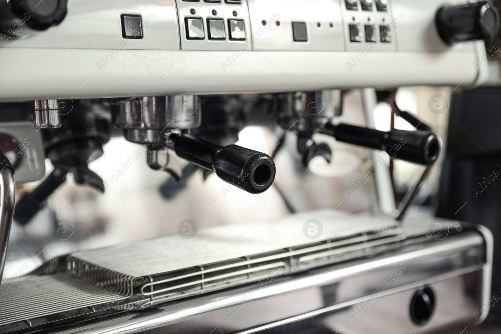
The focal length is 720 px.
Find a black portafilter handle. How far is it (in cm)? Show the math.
Pixel: (390, 141)
Edges: (322, 129), (439, 151)
Size in the image = sqrt((439 - 322)^2 + (151 - 129)^2) = 119 px
Real size ≈ 10.5 cm
Depth = focal length * real size / size in the image = 720 * 10.5 / 119 = 63.5 cm
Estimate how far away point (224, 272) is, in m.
0.59
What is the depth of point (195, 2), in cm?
54.1
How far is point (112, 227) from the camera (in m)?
0.67
